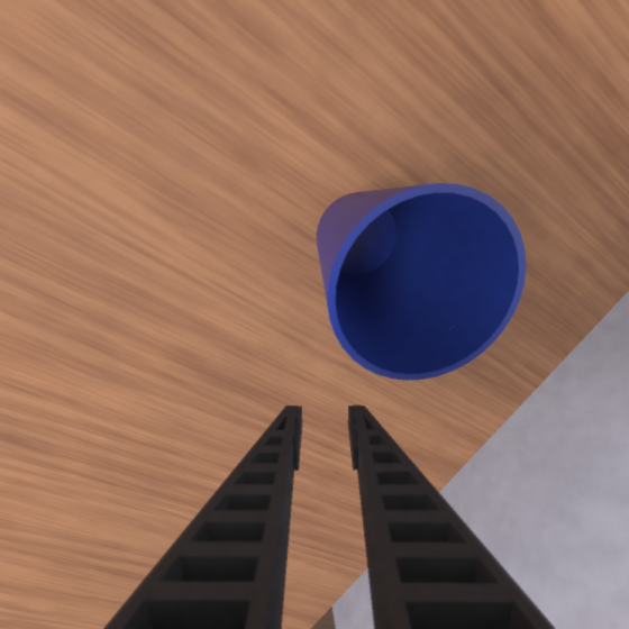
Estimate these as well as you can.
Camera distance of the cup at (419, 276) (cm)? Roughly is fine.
21 centimeters.
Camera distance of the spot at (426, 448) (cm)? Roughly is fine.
32 centimeters.
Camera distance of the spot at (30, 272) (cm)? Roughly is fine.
22 centimeters.
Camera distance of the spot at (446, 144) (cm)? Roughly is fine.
22 centimeters.
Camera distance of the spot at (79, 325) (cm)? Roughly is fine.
24 centimeters.
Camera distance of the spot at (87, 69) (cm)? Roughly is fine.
19 centimeters.
